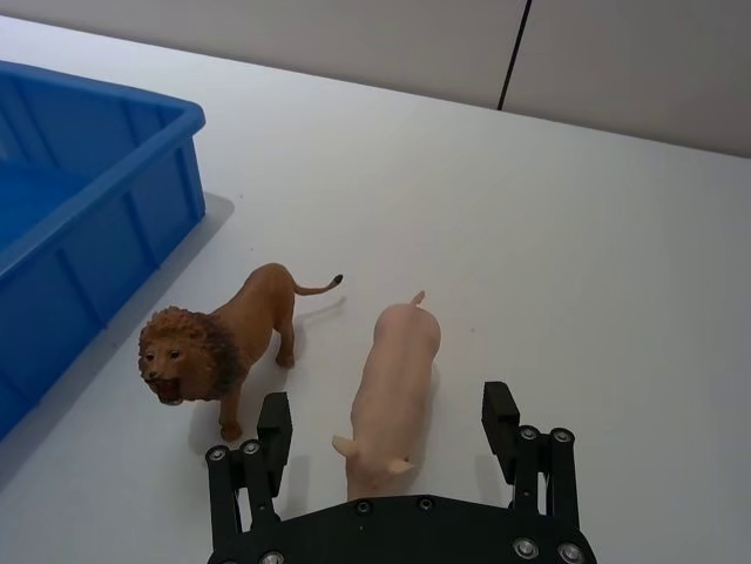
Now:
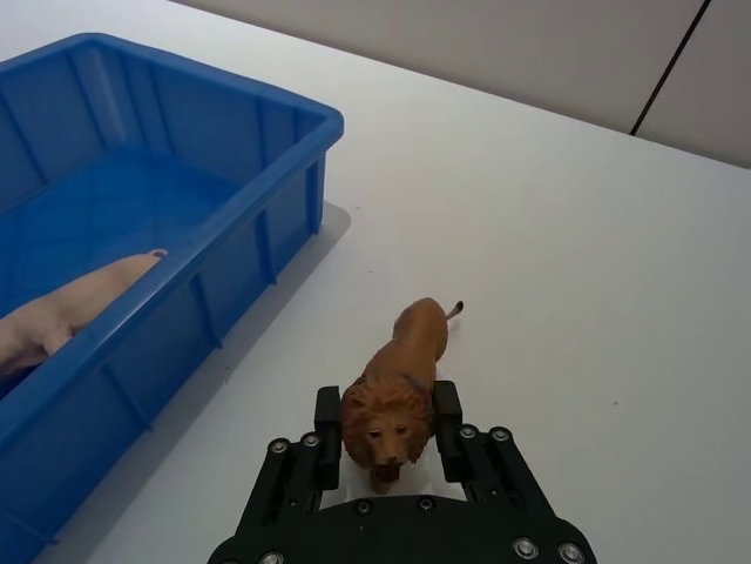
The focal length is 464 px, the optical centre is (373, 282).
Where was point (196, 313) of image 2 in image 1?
[71, 291]
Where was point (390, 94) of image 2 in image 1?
[272, 95]
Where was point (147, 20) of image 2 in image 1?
[25, 47]
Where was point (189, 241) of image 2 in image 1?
[49, 221]
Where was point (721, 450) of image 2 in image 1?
[562, 352]
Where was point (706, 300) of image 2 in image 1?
[556, 237]
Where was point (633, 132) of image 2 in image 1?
[499, 107]
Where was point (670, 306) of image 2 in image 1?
[525, 245]
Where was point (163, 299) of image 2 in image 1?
[24, 271]
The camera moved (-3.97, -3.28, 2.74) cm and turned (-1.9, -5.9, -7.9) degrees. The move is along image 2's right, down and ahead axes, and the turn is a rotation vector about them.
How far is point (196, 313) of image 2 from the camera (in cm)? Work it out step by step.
Match in image 1: (71, 291)
Lens distortion: small
Corrected for the turn = (71, 291) rotated by (1.9, 5.9, 7.9) degrees = (137, 240)
Parallax in y = 240 - 313 = -73 px
Pixels from centre = 240 - 282 = -42 px
Depth = (focal length * move down - pixels from centre * move ahead) / parallax = (464 * (-3.28) - (-42) * 2.74) / (-73) = (-1521.92 - (-115.08)) / (-73) = -1406.84 / (-73) = 19.3 cm
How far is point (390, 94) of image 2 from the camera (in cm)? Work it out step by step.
Match in image 1: (272, 95)
Lens distortion: small
Corrected for the turn = (272, 95) rotated by (1.9, 5.9, 7.9) degrees = (347, 71)
Parallax in x = 347 - 390 = -43 px
Pixels from centre = 347 - 373 = -26 px
Depth = (focal length * move right - pixels from centre * move ahead) / parallax = (464 * (-3.97) - (-26) * 2.74) / (-43) = (-1842.08 - (-71.24)) / (-43) = -1770.84 / (-43) = 41.2 cm
